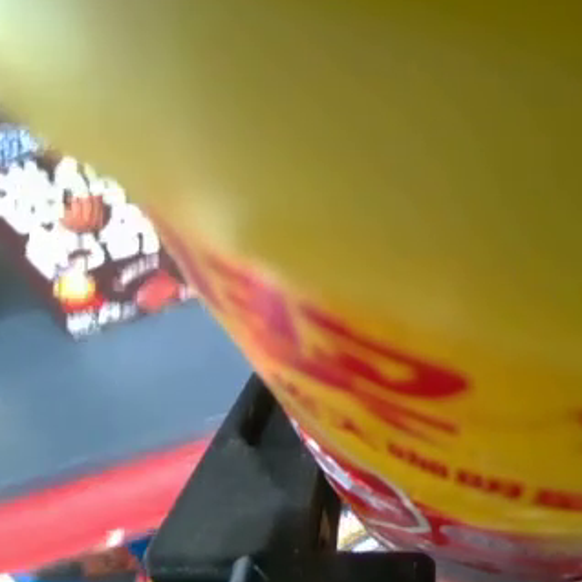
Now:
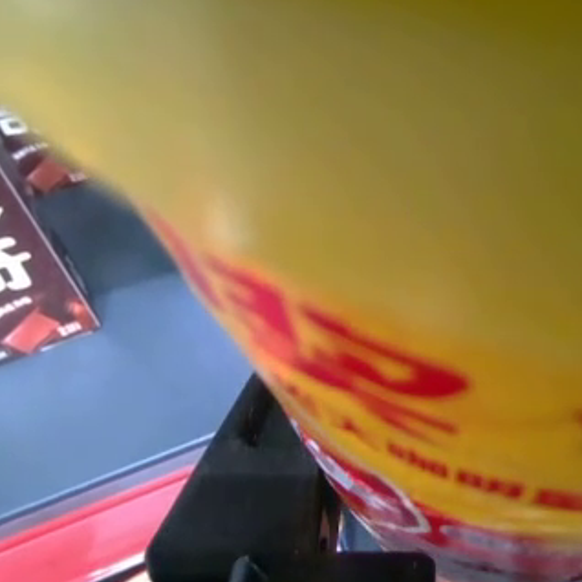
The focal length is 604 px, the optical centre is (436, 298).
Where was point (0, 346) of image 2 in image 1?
[133, 304]
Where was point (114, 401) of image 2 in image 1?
[223, 359]
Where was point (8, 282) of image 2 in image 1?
[141, 246]
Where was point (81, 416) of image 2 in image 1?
[195, 369]
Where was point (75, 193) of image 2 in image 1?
hidden
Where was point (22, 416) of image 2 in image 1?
[146, 366]
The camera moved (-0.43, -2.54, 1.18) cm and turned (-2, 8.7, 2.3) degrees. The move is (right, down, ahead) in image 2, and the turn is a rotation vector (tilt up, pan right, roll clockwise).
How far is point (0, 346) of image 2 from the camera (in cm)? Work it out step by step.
Same point in image 1: (133, 304)
Lens distortion: small
Corrected for the turn = (133, 304) rotated by (2, -8.7, -2.3) degrees = (8, 298)
Disparity in y = 298 - 346 = -48 px
Pixels from centre = 298 - 298 = 0 px
Depth = (focal length · move down - pixels from centre · move ahead) / disparity = (604 · (-2.54) - 0 · 1.18) / (-48) = (-1534.16 - 0) / (-48) = -1534.16 / (-48) = 32.0 cm
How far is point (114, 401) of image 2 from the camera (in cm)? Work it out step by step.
Same point in image 1: (223, 359)
Lens distortion: small
Corrected for the turn = (223, 359) rotated by (2, -8.7, -2.3) degrees = (117, 352)
Disparity in y = 352 - 401 = -49 px
Pixels from centre = 352 - 298 = 54 px
Depth = (focal length · move down - pixels from centre · move ahead) / disparity = (604 · (-2.54) - 54 · 1.18) / (-49) = (-1534.16 - 63.72) / (-49) = -1597.88 / (-49) = 32.6 cm
